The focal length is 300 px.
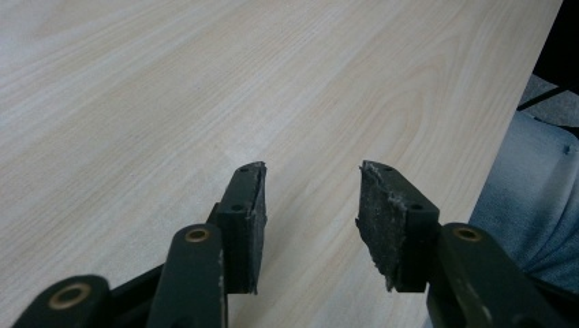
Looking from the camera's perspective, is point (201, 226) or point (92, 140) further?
point (92, 140)

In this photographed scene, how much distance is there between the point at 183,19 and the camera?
0.182m

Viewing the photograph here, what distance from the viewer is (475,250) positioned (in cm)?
6.2

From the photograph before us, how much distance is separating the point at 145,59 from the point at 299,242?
13.0 centimetres

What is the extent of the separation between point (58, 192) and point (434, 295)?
14.7cm

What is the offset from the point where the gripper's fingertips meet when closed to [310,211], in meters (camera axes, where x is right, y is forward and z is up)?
(0.001, 0.032, -0.016)

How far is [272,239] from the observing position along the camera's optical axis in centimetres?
13.6

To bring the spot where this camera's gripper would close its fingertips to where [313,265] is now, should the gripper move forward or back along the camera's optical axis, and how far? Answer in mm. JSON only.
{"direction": "forward", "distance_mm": 21}

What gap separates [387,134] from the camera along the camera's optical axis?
6.92 inches

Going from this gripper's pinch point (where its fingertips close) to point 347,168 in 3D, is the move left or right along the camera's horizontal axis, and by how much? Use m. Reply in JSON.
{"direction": "right", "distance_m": 0.022}

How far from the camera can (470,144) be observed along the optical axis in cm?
18.6

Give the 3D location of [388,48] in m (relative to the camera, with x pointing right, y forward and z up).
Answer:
(0.070, 0.208, 0.082)

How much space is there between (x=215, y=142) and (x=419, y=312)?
0.127 metres

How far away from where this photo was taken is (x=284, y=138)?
0.526 feet

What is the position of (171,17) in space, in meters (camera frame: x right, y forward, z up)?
(-0.073, 0.181, 0.090)

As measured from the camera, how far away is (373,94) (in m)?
0.187

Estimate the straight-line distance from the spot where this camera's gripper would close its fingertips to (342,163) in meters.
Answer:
0.052

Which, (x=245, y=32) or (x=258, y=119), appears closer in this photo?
(x=258, y=119)

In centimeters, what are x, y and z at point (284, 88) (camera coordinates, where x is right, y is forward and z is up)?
(-0.3, 17.5, 4.5)

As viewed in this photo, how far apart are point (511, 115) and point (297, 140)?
0.519 feet

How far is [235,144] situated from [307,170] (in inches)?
1.57

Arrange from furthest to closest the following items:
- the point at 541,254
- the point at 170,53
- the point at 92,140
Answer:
the point at 541,254, the point at 170,53, the point at 92,140

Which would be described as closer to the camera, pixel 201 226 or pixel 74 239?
pixel 201 226

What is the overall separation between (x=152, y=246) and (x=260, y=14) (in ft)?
0.518

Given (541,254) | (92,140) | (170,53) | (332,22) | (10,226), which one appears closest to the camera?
(10,226)

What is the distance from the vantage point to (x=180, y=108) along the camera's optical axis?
15.5 cm

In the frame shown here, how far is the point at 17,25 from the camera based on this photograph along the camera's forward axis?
0.514ft
